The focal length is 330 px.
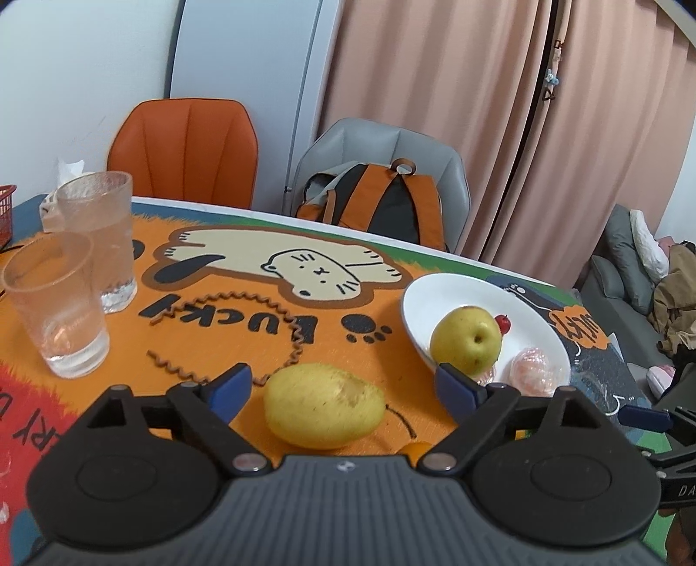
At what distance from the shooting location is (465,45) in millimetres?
1112

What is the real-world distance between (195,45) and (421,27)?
0.983 meters

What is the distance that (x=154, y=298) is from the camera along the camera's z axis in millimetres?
301

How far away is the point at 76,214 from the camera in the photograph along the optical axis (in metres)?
0.190

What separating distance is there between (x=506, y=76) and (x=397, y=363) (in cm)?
158.1

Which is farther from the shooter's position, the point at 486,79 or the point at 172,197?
the point at 486,79

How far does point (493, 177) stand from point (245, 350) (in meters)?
1.581

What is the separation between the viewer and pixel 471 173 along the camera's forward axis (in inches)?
58.30

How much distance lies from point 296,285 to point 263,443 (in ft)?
0.666

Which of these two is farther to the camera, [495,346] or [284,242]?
[284,242]

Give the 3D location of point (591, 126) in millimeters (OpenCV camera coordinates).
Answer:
(1356, -903, 1217)

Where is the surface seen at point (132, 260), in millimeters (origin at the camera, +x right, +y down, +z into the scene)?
(-213, -30, 272)

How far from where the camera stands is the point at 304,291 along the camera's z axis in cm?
37.0

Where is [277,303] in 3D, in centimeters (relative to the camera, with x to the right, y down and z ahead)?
(-7.0, 1.3, 33.4)

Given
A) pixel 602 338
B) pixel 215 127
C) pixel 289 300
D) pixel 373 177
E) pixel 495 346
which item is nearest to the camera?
pixel 495 346

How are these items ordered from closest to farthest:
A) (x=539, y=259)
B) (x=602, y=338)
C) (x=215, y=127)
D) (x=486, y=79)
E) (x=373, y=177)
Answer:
(x=602, y=338) < (x=373, y=177) < (x=215, y=127) < (x=486, y=79) < (x=539, y=259)

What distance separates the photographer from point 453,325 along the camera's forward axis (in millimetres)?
241

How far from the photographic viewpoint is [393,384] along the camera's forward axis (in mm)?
282

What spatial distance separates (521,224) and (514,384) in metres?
1.588

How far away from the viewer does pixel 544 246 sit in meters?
1.652

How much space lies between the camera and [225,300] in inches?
12.84

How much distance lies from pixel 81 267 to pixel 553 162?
187.2 cm

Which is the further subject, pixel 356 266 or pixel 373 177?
pixel 373 177
